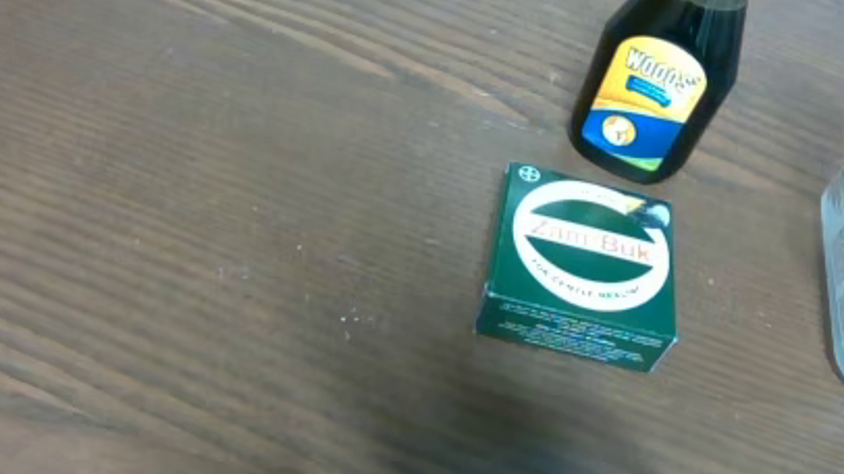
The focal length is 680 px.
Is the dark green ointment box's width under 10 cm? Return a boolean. true
